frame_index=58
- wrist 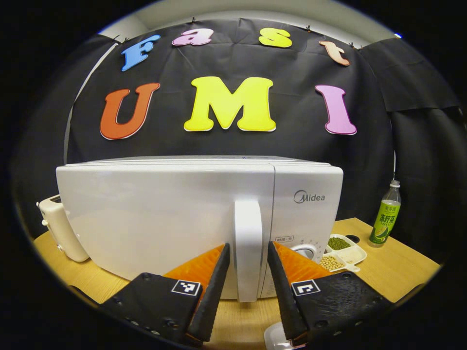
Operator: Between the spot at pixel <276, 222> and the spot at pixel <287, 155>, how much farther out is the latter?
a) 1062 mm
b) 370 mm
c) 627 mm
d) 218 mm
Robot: b
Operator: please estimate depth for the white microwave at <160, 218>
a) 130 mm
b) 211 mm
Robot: a
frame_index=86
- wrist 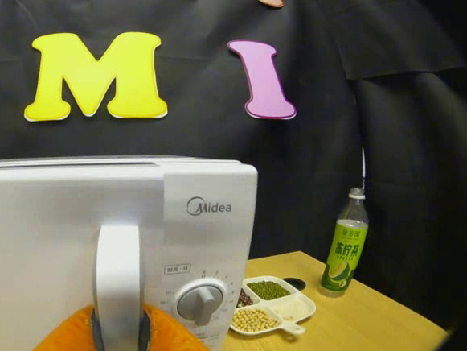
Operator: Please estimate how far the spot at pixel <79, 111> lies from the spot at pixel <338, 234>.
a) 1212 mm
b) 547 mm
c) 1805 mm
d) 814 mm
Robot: b
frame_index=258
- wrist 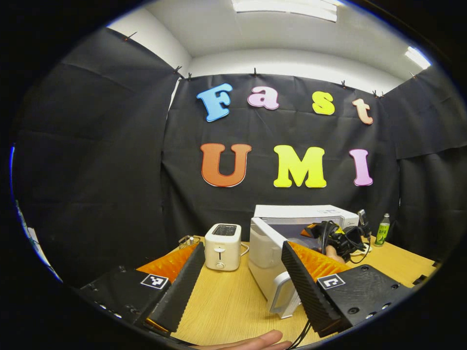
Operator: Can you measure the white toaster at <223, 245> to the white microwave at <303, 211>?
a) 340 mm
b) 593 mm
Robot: a
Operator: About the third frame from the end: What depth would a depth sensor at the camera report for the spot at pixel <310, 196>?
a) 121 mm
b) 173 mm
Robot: a
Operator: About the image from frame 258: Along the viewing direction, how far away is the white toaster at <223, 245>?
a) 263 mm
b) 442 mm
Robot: b
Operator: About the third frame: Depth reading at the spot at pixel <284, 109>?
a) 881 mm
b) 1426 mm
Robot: a
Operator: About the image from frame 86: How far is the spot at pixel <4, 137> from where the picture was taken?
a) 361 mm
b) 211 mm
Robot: a
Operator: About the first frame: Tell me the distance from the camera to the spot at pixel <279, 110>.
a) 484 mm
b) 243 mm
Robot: a
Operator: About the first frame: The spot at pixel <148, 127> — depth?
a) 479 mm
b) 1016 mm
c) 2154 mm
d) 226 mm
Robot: a
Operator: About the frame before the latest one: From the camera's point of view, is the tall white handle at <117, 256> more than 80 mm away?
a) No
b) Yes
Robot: b
